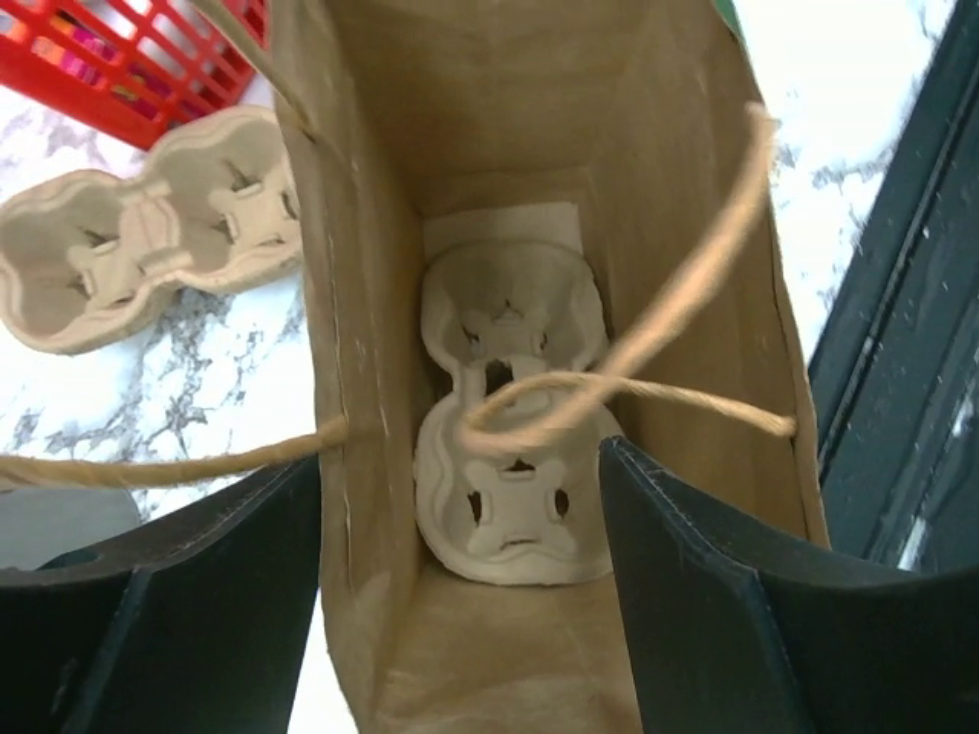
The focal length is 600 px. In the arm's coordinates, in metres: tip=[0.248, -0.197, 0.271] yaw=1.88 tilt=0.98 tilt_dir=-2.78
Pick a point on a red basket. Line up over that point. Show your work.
Red basket: pixel (130, 68)
Where the gripper would land: (513, 440)
Gap right in the image: about -0.201 m
Gap up in the image: about 0.201 m
Image right, in the arm's axes = (cos(yaw), sin(yaw)) = (cos(1.88), sin(1.88)) = (-0.304, 0.953)
Image up, in the arm's axes = (-sin(yaw), cos(yaw)) = (-0.953, -0.304)
Move = gap right * image right + gap up * image up = -0.201 * (-0.304, 0.953) + 0.201 * (-0.953, -0.304) = (-0.130, -0.253) m
Target = tip + move = (0.248, -0.197) + (-0.130, -0.253) = (0.118, -0.450) m
Length of the move = sqrt((-0.130)^2 + (-0.253)^2) = 0.284 m
Already lined up (within 0.02 m)? 0.284 >= 0.02, so no
